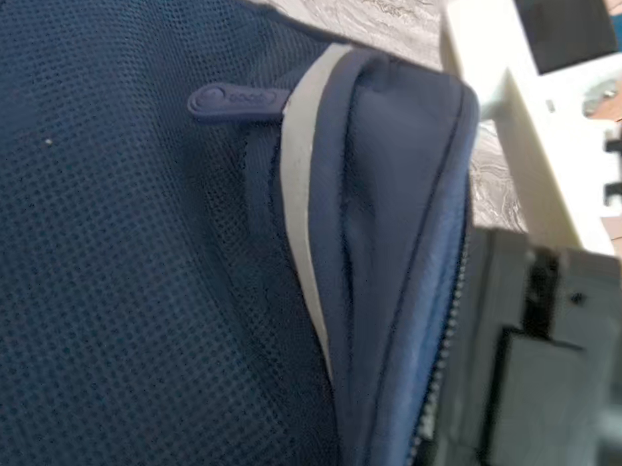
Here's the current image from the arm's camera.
What's the distance to the surface at <409, 6> from the camera position? 451 mm
Okay, how far behind the surface at <456, 198> does the surface at <611, 40> sit? 28 mm
So how far is the surface at <456, 198> from the surface at <442, 320>? 24 mm
Distance of the surface at <409, 6> relative to the surface at <202, 23>? 343 mm
Which has the lower depth value, the surface at <498, 62> or the surface at <202, 23>? the surface at <498, 62>
Calculate the distance from the surface at <498, 62> to the surface at <451, 291>. 69 mm
is the camera less than 200 mm away from the surface at <451, 291> yes
Tell me the distance between the camera and the surface at <442, 320>. 89 mm
